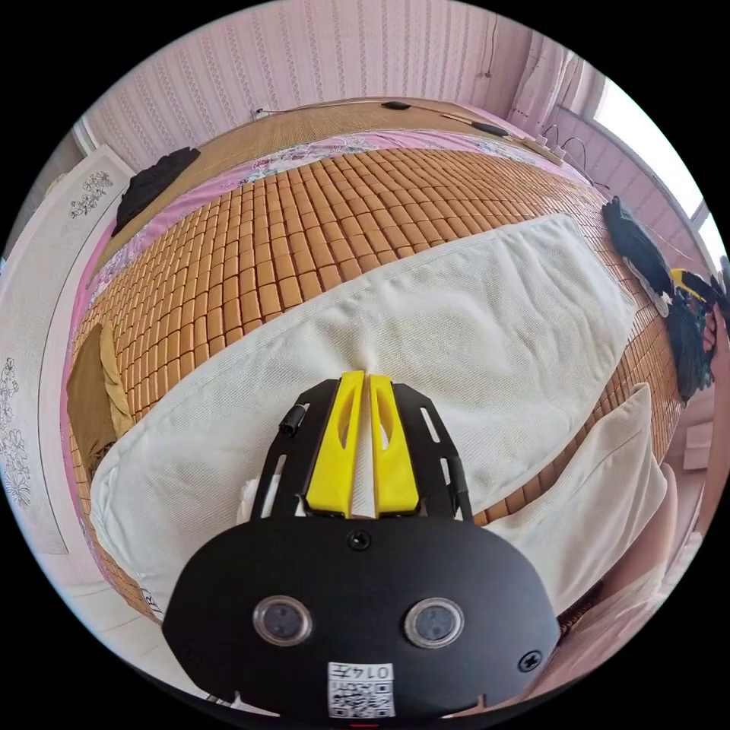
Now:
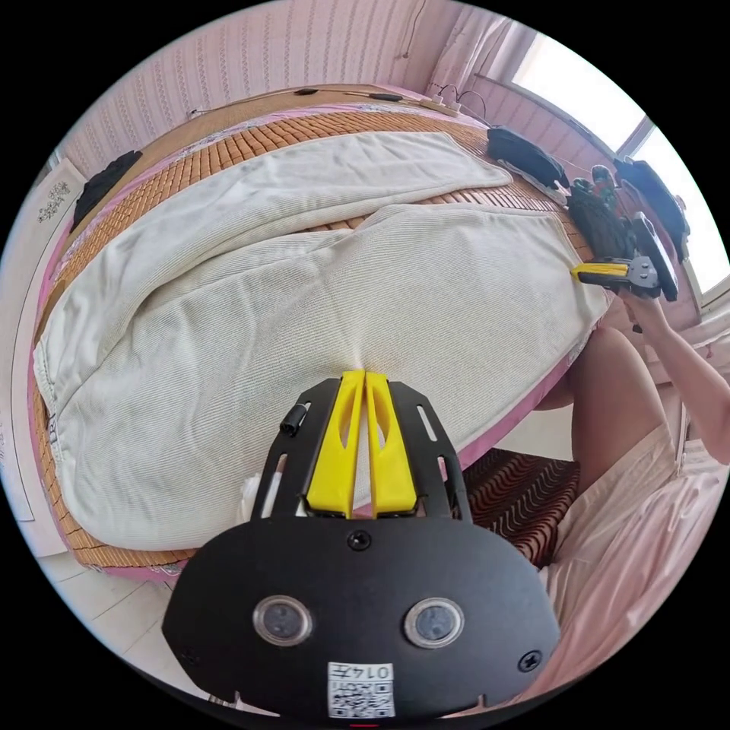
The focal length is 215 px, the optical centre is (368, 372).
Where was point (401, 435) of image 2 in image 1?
moved
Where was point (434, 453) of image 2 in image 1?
on the gripper
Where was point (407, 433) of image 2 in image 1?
moved
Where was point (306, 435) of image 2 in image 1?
on the gripper
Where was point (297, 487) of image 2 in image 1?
on the gripper
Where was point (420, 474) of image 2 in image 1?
on the gripper
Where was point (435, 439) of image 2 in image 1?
on the gripper
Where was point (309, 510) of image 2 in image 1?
on the gripper
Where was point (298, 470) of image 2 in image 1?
on the gripper
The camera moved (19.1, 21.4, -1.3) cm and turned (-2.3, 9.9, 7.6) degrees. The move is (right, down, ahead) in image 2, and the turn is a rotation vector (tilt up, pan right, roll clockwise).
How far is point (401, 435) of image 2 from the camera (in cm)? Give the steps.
Match in image 1: it moved, so can't triangulate
Depth ≈ 8.4 cm
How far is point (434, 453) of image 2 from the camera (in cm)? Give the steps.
Match in image 1: it moves with the camera, so can't triangulate
Depth ≈ 7.6 cm
